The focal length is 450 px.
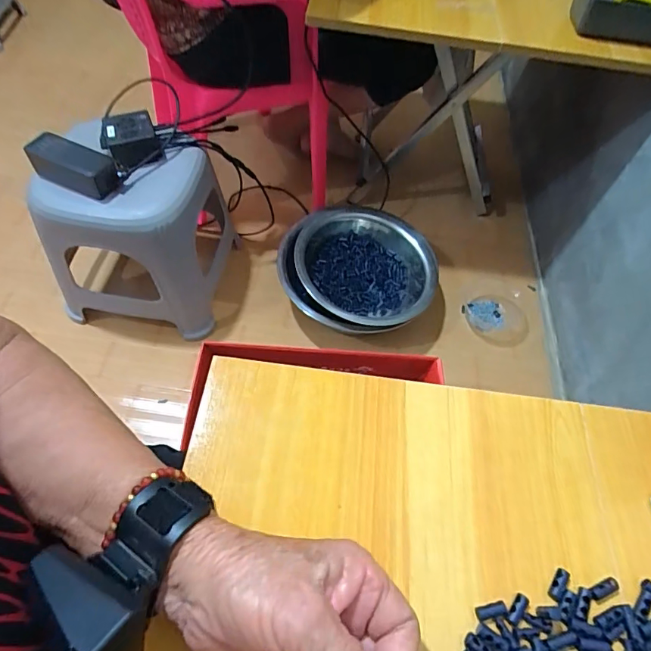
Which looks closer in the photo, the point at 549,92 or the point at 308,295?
the point at 308,295

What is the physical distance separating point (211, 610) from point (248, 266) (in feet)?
2.910

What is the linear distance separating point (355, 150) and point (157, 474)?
109.8 centimetres

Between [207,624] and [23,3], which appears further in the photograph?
[23,3]

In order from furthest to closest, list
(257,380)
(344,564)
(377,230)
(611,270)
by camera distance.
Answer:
1. (377,230)
2. (611,270)
3. (257,380)
4. (344,564)

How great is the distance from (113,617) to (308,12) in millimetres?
762

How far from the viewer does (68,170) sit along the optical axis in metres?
0.704

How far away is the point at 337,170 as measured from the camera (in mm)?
1247

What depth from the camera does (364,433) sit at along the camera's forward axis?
337 mm

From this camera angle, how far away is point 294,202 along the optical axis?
1193 mm

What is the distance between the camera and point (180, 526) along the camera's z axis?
232 mm

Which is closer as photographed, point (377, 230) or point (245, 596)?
point (245, 596)

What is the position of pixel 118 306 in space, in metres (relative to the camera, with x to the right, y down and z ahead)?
(-0.402, -0.036, 0.878)

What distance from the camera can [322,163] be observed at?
113.7 cm

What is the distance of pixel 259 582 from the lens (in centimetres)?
21.2

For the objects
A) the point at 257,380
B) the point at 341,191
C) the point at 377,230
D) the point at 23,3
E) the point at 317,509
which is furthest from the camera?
the point at 23,3

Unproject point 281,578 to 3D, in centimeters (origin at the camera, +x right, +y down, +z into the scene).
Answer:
(-2.1, 11.9, 21.3)

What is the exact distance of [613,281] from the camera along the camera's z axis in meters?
0.836

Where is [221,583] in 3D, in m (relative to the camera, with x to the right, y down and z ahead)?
(-0.049, 0.122, 0.213)

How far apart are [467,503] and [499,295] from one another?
0.820 metres

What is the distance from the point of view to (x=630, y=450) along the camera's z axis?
353 mm

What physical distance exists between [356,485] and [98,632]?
0.574ft

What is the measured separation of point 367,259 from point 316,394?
69.5 centimetres
